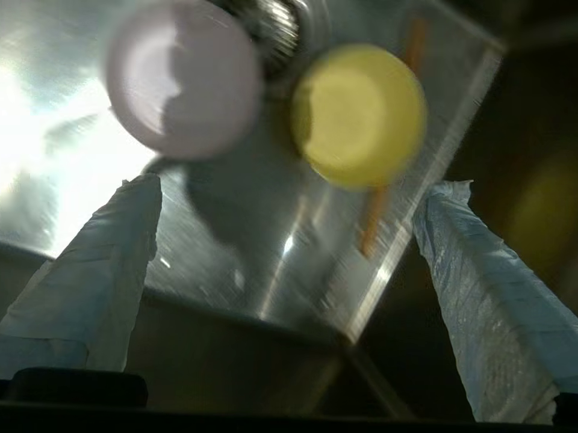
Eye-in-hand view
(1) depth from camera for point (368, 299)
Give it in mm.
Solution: 446 mm.
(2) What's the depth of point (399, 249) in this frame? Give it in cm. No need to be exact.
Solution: 44 cm.
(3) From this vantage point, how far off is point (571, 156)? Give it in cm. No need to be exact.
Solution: 35 cm.
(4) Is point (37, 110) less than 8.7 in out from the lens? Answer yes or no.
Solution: No.
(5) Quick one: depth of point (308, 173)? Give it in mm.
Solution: 386 mm.
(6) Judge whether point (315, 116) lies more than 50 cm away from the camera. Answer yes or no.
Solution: No.
